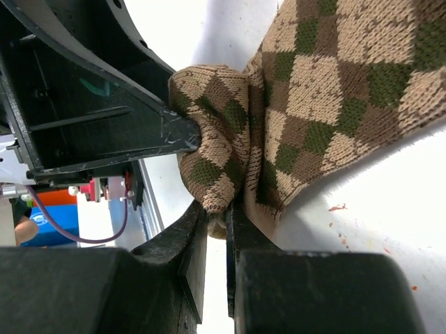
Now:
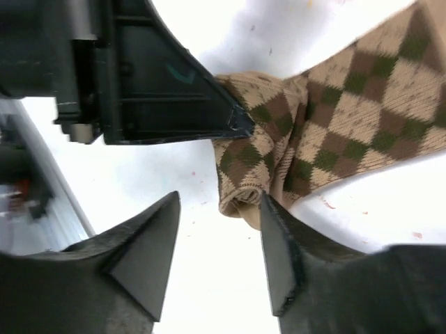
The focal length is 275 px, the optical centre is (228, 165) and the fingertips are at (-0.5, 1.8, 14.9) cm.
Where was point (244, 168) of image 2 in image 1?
[201, 189]
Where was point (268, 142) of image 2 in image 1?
[224, 147]
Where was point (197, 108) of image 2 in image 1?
[126, 122]
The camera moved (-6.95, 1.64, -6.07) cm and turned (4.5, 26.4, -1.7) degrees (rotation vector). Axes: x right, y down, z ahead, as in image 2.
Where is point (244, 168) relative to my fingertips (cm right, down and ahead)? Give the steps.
Match in image 1: (201, 189)
Lens distortion: small
Without the rotation = (201, 189) rotated by (-4.5, -26.4, 1.7) degrees = (54, 214)
Disparity in x = 54 - 244 = -190 px
Pixels from centre = 54 - 228 = -174 px
Depth = (focal length · move right - pixels from centre · move ahead) / disparity = (275 · (-6.95) - (-174) · (-6.07)) / (-190) = (-1911.25 - 1056.18) / (-190) = -2967.43 / (-190) = 15.6 cm
Right of the camera = (x - centre x) · depth / focal length = (244 - 228) · 15.6 / 275 = 0.9 cm
Down from the camera = (y - centre y) · depth / focal length = (168 - 165) · 15.6 / 275 = 0.2 cm
Offset = (right, down, depth) - fingertips = (0.9, 0.2, 15.6) - (-0.5, 1.8, 14.9) = (1.4, -1.6, 0.7) cm
Between the fingers? no
